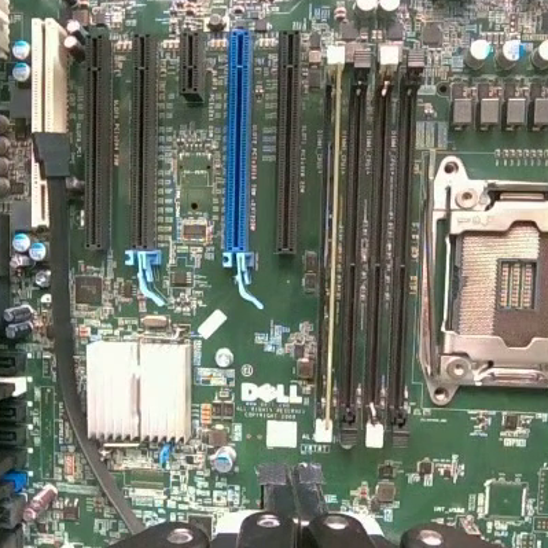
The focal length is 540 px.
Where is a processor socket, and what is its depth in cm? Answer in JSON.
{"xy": [518, 267], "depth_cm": 22.0}
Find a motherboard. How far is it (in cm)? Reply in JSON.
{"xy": [364, 260], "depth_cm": 22.7}
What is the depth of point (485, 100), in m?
0.213
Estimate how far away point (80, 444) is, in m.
0.237
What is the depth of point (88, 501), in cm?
24.8
